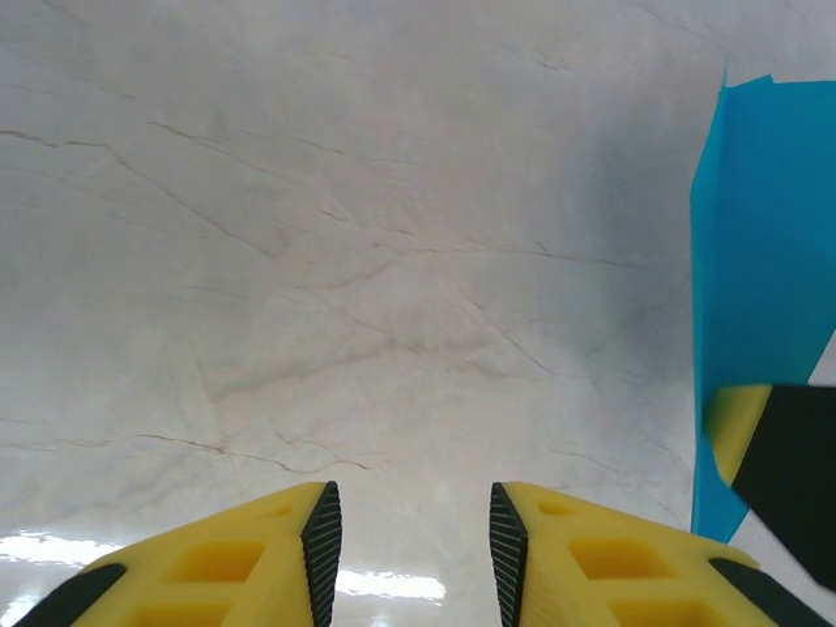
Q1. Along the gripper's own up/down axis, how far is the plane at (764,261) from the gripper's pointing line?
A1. 0.9 centimetres up.

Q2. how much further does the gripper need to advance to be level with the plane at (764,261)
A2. 10.6 centimetres.

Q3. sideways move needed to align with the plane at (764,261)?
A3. 12.8 centimetres to the right.

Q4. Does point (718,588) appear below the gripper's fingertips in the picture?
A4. Yes.

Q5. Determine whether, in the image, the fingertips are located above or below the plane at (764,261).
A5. Below.

